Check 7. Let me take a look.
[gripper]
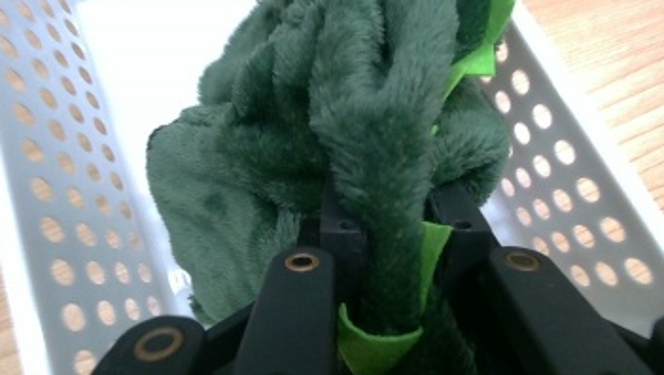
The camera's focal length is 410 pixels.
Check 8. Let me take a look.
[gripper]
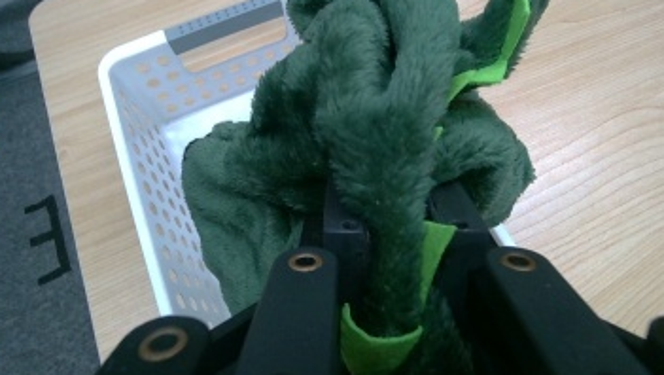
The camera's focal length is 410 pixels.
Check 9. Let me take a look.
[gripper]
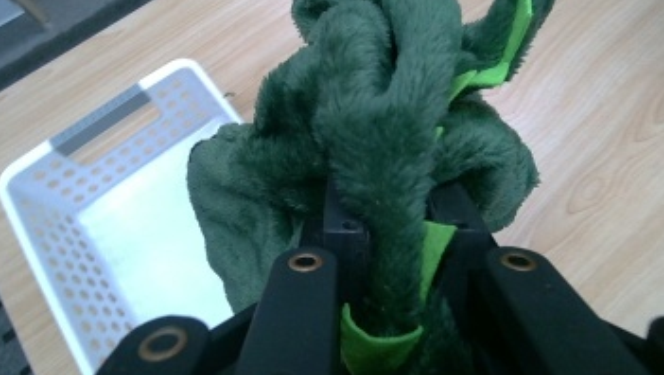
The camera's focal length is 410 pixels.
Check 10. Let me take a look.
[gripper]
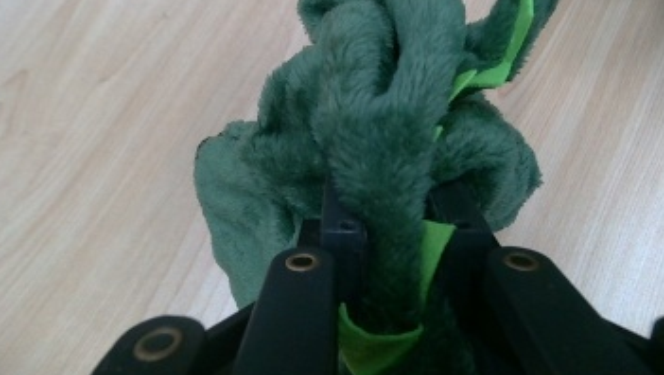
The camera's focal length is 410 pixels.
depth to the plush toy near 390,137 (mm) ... 78
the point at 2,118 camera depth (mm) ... 261
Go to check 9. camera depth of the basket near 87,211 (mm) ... 375
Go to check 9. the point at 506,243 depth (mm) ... 330
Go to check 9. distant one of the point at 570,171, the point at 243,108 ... point at 243,108
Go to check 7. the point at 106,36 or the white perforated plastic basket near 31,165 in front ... white perforated plastic basket near 31,165
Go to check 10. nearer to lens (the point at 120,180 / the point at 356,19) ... point at 356,19
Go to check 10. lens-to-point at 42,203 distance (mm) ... 250
